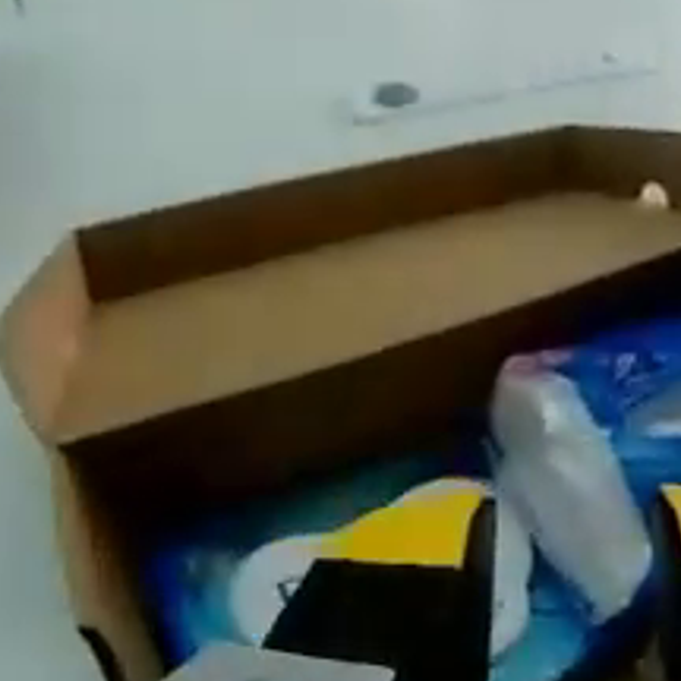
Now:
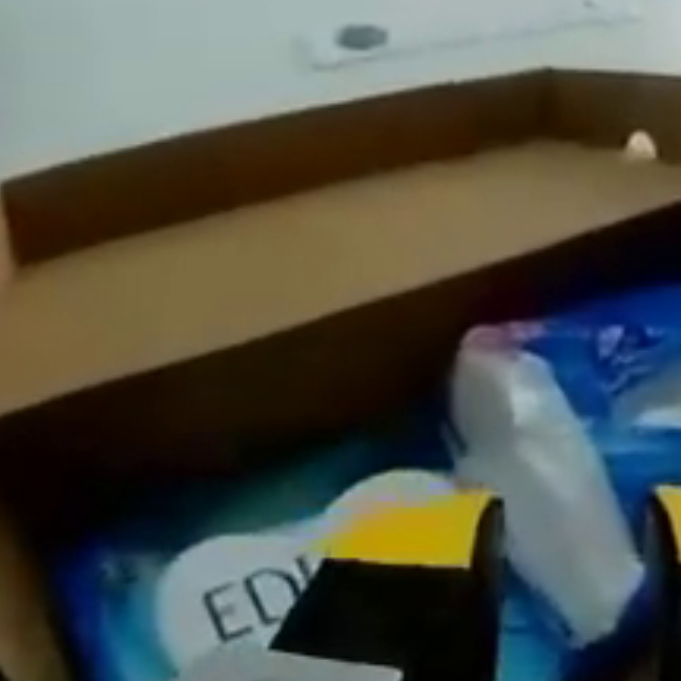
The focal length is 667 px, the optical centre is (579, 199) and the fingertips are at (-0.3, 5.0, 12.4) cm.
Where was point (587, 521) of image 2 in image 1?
[607, 515]
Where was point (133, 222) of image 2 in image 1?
[199, 267]
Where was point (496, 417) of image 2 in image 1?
[531, 429]
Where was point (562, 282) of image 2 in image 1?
[584, 317]
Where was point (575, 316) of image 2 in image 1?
[596, 345]
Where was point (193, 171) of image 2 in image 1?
[252, 222]
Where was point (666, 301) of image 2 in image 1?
[674, 331]
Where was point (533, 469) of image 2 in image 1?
[561, 472]
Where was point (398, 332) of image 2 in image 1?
[445, 360]
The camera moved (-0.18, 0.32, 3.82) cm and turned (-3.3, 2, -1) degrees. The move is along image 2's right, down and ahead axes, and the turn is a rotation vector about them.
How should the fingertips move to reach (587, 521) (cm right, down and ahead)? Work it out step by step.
Same point in image 1: (607, 515)
Lens distortion: significant, but it mostly cancels in the depth
Corrected for the turn = (607, 515) rotated by (3.3, -2, 1) degrees = (578, 469)
Parallax in y = 469 - 521 = -52 px
Pixels from centre = 469 - 199 = 270 px
Depth = (focal length · move down - pixels from centre · move ahead) / parallax = (667 · 0.32 - 270 · 3.82) / (-52) = (213.44 - 1031.4) / (-52) = -817.96 / (-52) = 15.7 cm
Right of the camera ≈ 0.2 cm
Down from the camera ≈ 8.3 cm
From the fingertips = (right, down, depth) - fingertips = (0.2, 8.3, 15.7) - (-0.3, 5.0, 12.4) = (0.5, 3.3, 3.3) cm
Would the fingertips close on that exact spot? no
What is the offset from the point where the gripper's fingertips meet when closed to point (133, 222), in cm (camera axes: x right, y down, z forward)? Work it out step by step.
Same point in image 1: (199, 267)
Lens distortion: too large to triangulate
Depth by eye ≈ 25.3 cm
Right of the camera ≈ -20.2 cm
Down from the camera ≈ 1.0 cm
From the fingertips = (right, down, depth) - fingertips = (-20.2, 1.0, 25.3) - (-0.3, 5.0, 12.4) = (-19.9, -4.0, 12.9) cm
Would the fingertips close on that exact spot? no
